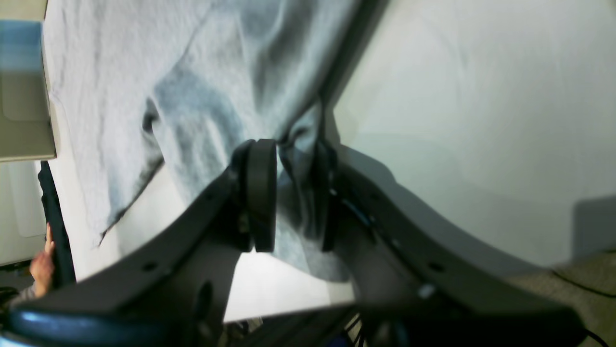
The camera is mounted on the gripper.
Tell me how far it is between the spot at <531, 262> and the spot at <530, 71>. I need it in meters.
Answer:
0.049 m.
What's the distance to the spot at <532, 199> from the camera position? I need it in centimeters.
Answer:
6.7 cm.
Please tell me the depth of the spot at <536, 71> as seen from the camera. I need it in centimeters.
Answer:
6.3 cm.
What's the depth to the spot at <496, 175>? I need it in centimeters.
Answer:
7.1 cm.
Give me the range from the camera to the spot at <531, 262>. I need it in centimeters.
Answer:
6.9 cm.
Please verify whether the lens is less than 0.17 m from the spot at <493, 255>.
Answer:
Yes.
